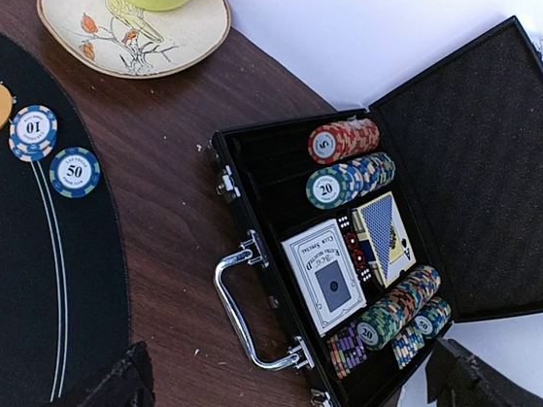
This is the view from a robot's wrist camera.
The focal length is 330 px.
The distance between the camera and the spot at <322, 307> comes out to 274 millimeters.
Going straight from the spot at <322, 307> to the spot at <374, 125> covers 209 millimeters.
The depth of the spot at <374, 125> is 355 millimeters.
Comparing how far the spot at <111, 399> and the spot at <37, 365> are from the camera, the farther is the spot at <37, 365>.
The distance from the camera to the spot at <376, 90> is 363 millimeters.
From the look of it, the spot at <111, 350> is 201 millimeters from the camera.
The camera is separated from the spot at <128, 272> by 227 millimeters.
